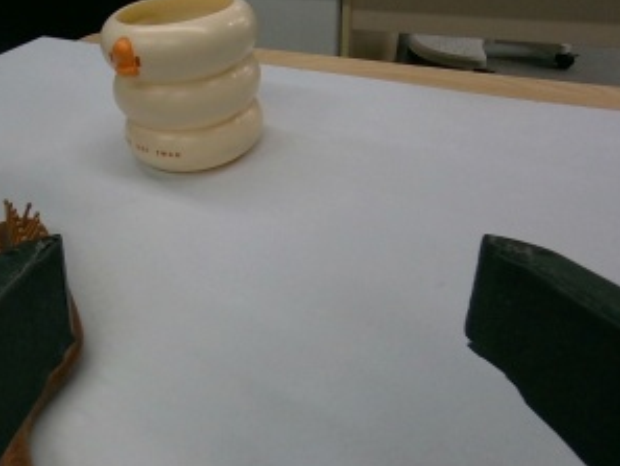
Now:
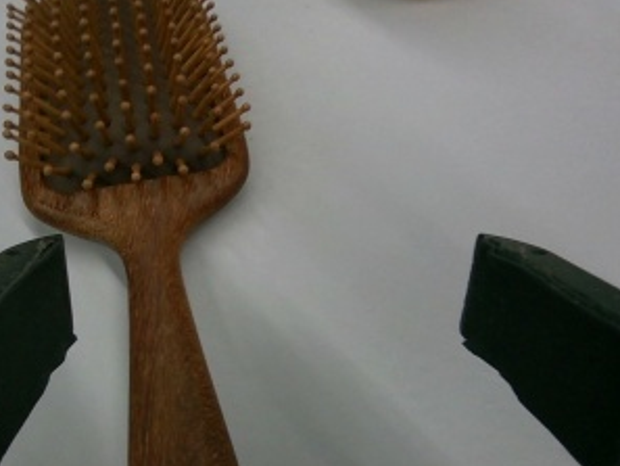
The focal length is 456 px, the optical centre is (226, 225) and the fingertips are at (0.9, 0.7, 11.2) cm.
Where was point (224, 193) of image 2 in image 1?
[63, 368]
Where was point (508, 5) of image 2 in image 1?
[287, 157]
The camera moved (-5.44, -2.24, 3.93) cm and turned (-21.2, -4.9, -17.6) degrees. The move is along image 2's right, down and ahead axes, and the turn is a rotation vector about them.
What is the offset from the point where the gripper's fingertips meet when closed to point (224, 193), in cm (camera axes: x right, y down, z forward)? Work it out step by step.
Same point in image 1: (63, 368)
Lens distortion: small
Without the rotation = (63, 368) rotated by (21.2, 4.9, 17.6) degrees = (101, 149)
Shift in x = 101 − 224 = -123 px
Pixels from centre = 101 − 226 = -125 px
Depth = (focal length × move right − pixels from centre × move ahead) ÷ shift = (456 × (-5.44) − (-125) × 3.93) ÷ (-123) = (-2480.64 − (-491.25)) ÷ (-123) = -1989.39 ÷ (-123) = 16.2 cm
Right of the camera = (x − centre x) × depth ÷ focal length = (224 − 226) × 16.2 ÷ 456 = -0.1 cm
Down from the camera = (y − centre y) × depth ÷ focal length = (193 − 225) × 16.2 ÷ 456 = -1.1 cm
From the fingertips = (right, down, depth) − fingertips = (-0.1, -1.1, 16.2) − (0.9, 0.7, 11.2) = (-1.0, -1.8, 5.0) cm
Between the fingers? no
